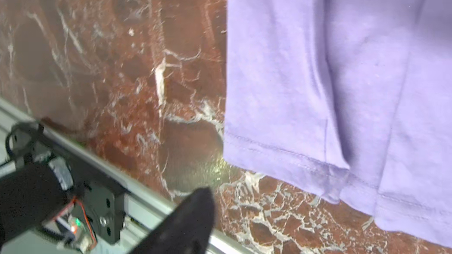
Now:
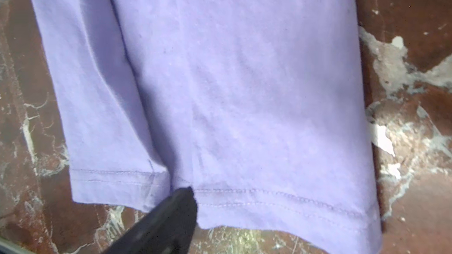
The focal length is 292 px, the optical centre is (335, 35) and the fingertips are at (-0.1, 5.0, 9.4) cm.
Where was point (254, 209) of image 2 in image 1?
[440, 227]
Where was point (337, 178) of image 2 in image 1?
out of view
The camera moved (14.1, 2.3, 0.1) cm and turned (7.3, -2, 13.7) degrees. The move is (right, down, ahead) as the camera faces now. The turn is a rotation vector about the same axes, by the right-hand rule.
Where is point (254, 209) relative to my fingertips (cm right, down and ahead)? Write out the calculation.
Match in image 1: (440, 227)
Lens distortion: small
Corrected for the turn = (440, 227) rotated by (-7.3, 2, -13.7) degrees = (515, 252)
Shift in x = 515 - 254 = 261 px
Pixels from centre = 515 - 335 = 180 px
Depth = (focal length · move right - pixels from centre · move ahead) / shift = (292 · 14.1 - 180 · 0.1) / 261 = (4117.2 - 18) / 261 = 4099.2 / 261 = 15.7 cm
Right of the camera ≈ -4.3 cm
Down from the camera ≈ 8.7 cm
From the fingertips = (right, down, depth) - fingertips = (-4.3, 8.7, 15.7) - (-0.1, 5.0, 9.4) = (-4.2, 3.7, 6.3) cm
Would the fingertips close on that exact spot? no
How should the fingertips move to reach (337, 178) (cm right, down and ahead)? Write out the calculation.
Match in image 1: out of view, so can't triangulate
Depth ≈ 13.6 cm
Right of the camera ≈ 0.1 cm
Down from the camera ≈ 6.2 cm
From the fingertips = (right, down, depth) - fingertips = (0.1, 6.2, 13.6) - (-0.1, 5.0, 9.4) = (0.2, 1.2, 4.2) cm
Would the fingertips close on that exact spot? no
